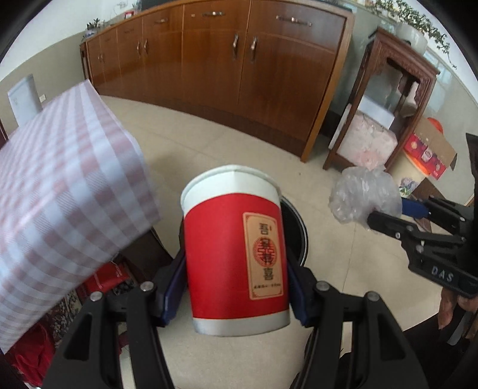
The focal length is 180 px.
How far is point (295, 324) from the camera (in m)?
0.42
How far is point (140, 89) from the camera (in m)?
1.05
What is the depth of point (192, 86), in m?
0.86
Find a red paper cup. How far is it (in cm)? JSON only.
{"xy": [236, 264], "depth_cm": 7.6}
